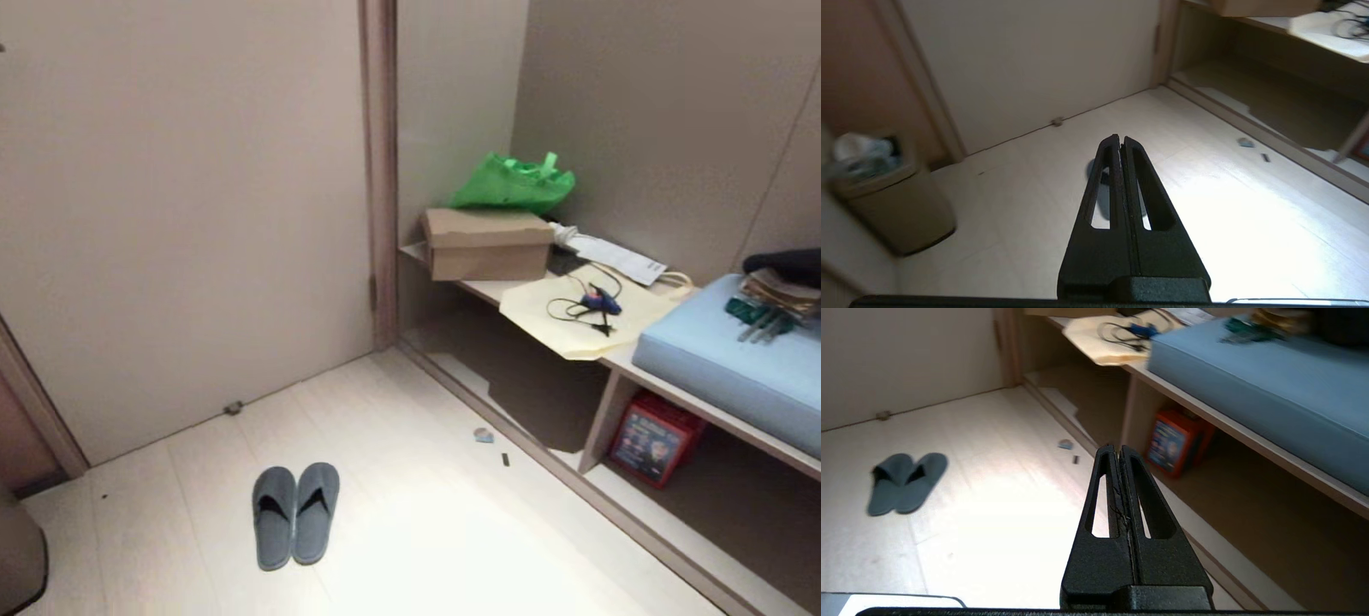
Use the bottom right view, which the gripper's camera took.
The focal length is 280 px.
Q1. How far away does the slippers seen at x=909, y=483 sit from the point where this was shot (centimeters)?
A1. 93.7 cm

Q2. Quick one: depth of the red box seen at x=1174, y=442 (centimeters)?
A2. 86.9 cm

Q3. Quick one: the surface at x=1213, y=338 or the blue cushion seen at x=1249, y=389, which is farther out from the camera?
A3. the surface at x=1213, y=338

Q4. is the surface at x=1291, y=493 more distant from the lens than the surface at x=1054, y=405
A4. no

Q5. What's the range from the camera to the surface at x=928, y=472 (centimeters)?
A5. 97.3 cm

